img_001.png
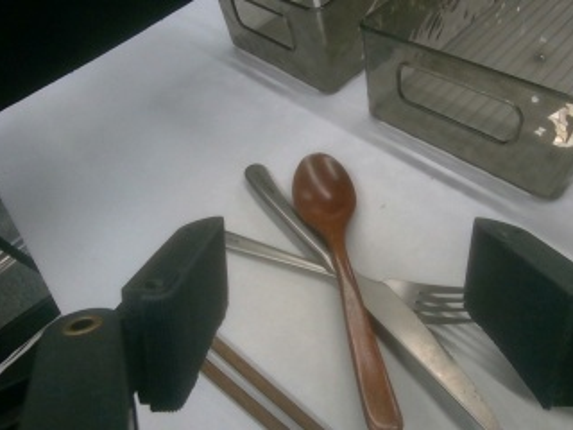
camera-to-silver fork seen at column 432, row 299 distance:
21.0 centimeters
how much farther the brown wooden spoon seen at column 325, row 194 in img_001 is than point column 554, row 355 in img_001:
18.1 centimeters
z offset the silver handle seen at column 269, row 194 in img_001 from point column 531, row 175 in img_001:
5.3 centimeters
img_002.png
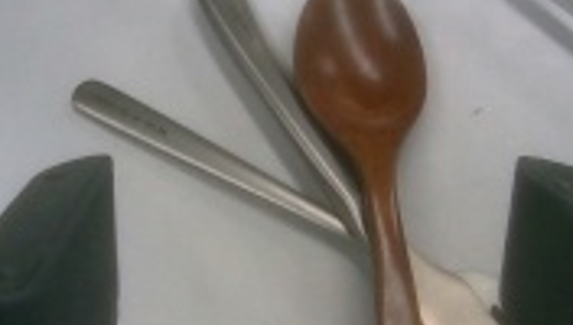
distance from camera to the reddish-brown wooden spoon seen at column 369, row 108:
21.0 centimeters
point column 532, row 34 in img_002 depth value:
24.3 centimeters
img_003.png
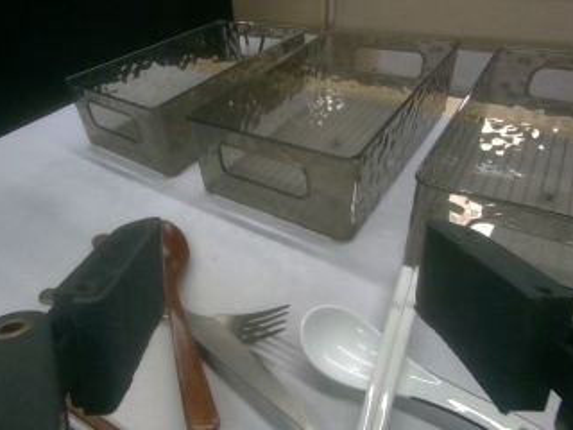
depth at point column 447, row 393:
20.2 centimeters
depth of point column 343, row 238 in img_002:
21.0 centimeters
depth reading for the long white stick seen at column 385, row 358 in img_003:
21.5 centimeters
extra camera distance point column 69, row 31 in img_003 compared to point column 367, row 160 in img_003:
28.0 centimeters
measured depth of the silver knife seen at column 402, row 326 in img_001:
19.9 centimeters
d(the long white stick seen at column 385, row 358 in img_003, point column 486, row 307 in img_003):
15.0 centimeters
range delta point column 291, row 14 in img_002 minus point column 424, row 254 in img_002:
4.3 centimeters
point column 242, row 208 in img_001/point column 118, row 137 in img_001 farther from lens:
point column 118, row 137 in img_001
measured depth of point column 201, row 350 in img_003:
23.7 centimeters
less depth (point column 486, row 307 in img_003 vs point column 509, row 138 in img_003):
point column 486, row 307 in img_003
